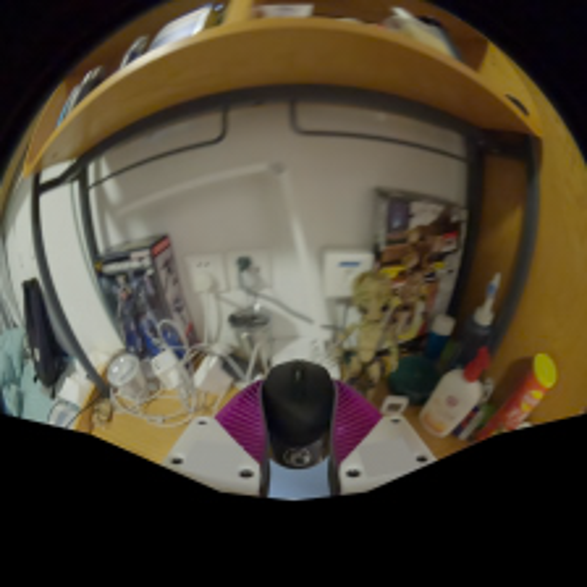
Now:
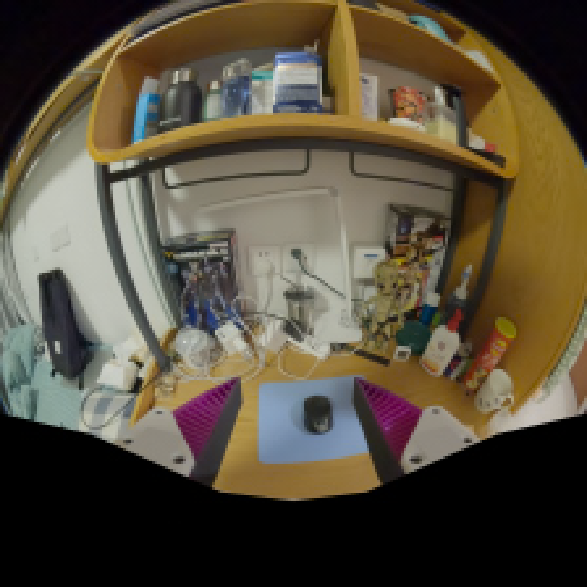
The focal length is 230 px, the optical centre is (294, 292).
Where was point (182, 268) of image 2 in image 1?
[111, 283]
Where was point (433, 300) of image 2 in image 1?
[444, 325]
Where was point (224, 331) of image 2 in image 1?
[159, 360]
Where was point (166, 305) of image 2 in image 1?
[112, 324]
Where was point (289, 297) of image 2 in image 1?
[235, 322]
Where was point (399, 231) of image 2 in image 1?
[391, 226]
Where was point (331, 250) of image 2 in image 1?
[292, 257]
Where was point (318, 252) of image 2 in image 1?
[275, 261]
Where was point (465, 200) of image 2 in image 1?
[482, 183]
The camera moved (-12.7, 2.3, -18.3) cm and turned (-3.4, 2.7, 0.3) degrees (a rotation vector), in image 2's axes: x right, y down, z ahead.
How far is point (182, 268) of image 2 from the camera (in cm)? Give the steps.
In image 1: (111, 283)
Lens distortion: too large to triangulate
Depth by eye ≈ 54.5 cm
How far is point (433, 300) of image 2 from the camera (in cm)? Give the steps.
In image 1: (444, 325)
Lens distortion: too large to triangulate
Depth by eye ≈ 59.7 cm
